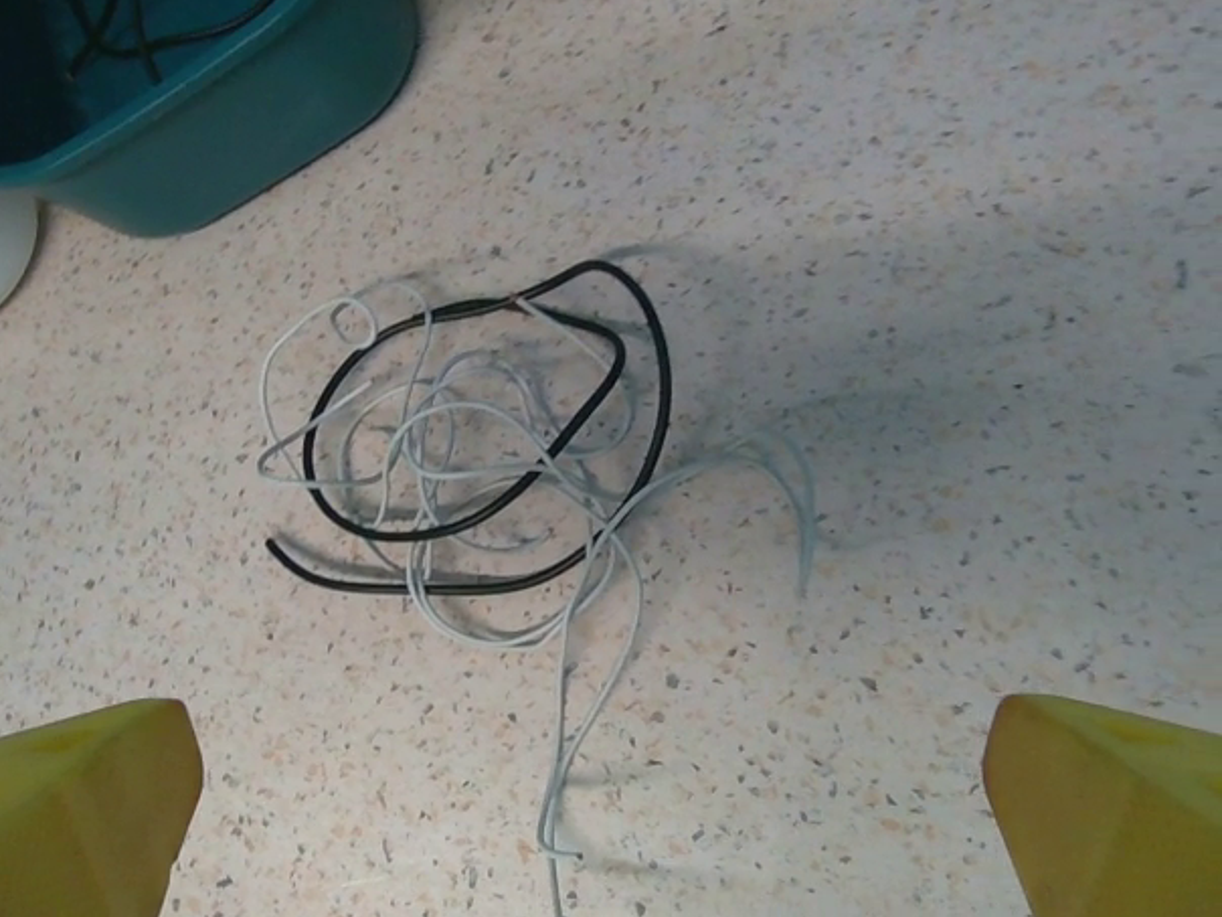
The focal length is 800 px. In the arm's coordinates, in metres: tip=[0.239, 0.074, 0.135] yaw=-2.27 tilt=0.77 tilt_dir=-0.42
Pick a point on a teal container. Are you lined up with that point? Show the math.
Teal container: pixel (150, 158)
Spot straight below the gripper: (711, 700)
Error right in the image ≈ -0.159 m
Error up in the image ≈ 0.161 m
Image right, in the arm's axes = (cos(yaw), sin(yaw)) = (cos(-2.27), sin(-2.27)) = (-0.644, -0.765)
Image up, in the arm's axes = (-sin(yaw), cos(yaw)) = (0.765, -0.644)
Move = error right × image right + error up × image up = -0.159 × (-0.644, -0.765) + 0.161 × (0.765, -0.644) = (0.226, 0.018) m
Goal = tip + move = (0.239, 0.074) + (0.226, 0.018) = (0.465, 0.092) m
Distance to move = √(0.226² + 0.018²) = 0.227 m
Lined up (within 0.02 m)? 0.227 ≥ 0.02, so no
